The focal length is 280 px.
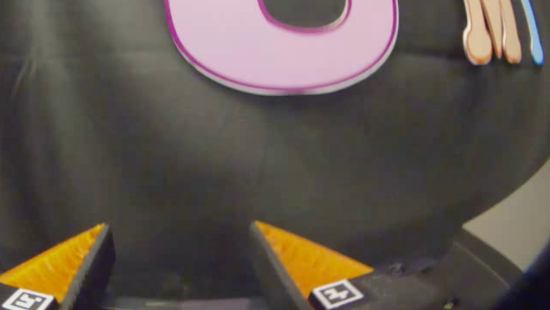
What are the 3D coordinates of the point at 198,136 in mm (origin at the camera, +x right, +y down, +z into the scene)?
(-71, -20, 257)

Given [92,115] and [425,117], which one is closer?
[92,115]

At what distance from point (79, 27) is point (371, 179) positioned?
360 mm

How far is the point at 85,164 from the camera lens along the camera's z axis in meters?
0.233

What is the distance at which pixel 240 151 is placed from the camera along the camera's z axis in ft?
0.894

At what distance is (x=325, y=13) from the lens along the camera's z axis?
24.3 cm

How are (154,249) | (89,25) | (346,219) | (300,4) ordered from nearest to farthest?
(89,25) < (300,4) < (154,249) < (346,219)

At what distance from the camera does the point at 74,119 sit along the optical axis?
0.215m

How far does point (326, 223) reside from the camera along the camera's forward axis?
12.94 inches

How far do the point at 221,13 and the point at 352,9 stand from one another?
133 mm

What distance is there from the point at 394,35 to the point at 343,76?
0.085 m

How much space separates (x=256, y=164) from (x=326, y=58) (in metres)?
0.135

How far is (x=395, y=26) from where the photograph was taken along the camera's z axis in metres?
0.259

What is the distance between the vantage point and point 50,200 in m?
0.227

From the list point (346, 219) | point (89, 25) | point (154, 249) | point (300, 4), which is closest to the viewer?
point (89, 25)

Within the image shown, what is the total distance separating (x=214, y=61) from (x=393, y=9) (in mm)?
207

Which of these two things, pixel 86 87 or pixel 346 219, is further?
pixel 346 219

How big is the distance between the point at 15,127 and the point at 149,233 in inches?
7.58

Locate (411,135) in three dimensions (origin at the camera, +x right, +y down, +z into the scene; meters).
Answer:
(0.166, -0.019, 0.312)

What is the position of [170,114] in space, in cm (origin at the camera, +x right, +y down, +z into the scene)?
(-9.4, -4.2, 24.3)

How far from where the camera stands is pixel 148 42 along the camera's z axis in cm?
21.5

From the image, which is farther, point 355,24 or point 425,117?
point 425,117

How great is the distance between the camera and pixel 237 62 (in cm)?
24.0
